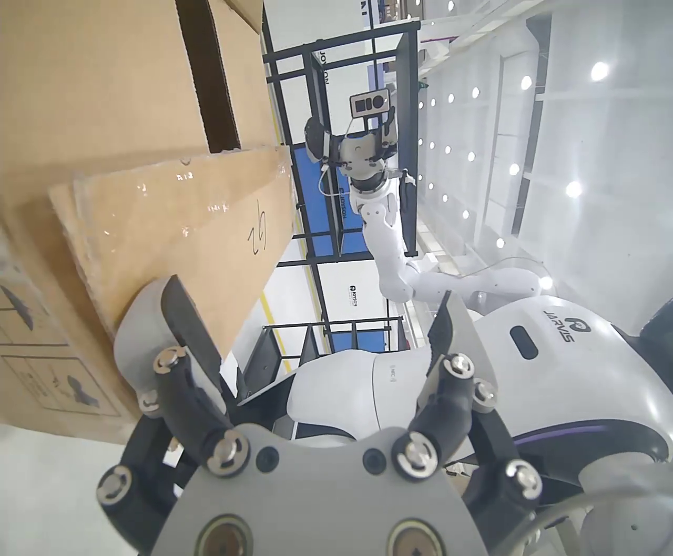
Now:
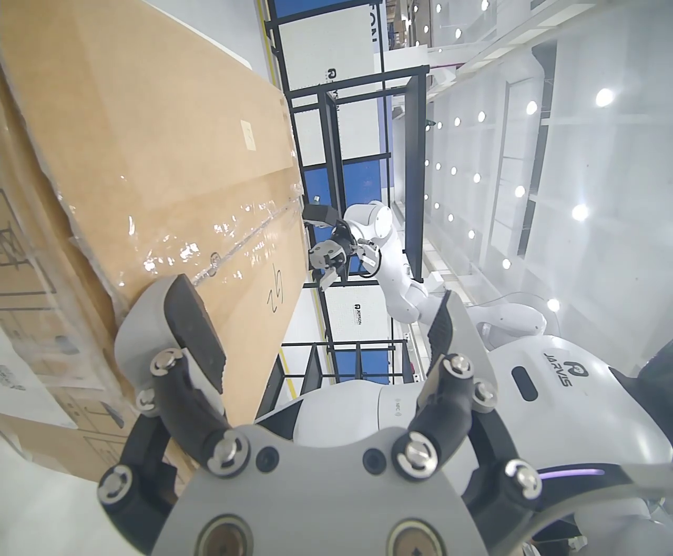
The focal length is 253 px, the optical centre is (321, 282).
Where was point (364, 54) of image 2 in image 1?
[353, 26]
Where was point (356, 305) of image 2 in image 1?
[351, 287]
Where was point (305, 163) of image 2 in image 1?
[295, 142]
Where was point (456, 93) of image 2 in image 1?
[449, 68]
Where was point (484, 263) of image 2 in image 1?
[478, 243]
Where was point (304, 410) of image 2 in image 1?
[297, 383]
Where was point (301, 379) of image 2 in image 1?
[297, 359]
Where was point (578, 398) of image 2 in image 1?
[581, 354]
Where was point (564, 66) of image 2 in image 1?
[559, 39]
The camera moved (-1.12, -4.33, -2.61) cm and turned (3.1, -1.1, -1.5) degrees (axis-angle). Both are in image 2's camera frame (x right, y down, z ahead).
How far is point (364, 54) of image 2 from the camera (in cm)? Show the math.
In image 1: (353, 26)
Lens distortion: too large to triangulate
Estimated depth: about 242.8 cm
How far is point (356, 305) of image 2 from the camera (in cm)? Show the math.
In image 1: (351, 287)
Lens distortion: small
Without the rotation = (351, 287) rotated by (-3.1, 1.1, 1.5) degrees = (356, 302)
Parallax in y = 302 - 305 = -3 px, too small to triangulate
Estimated depth: about 364.9 cm
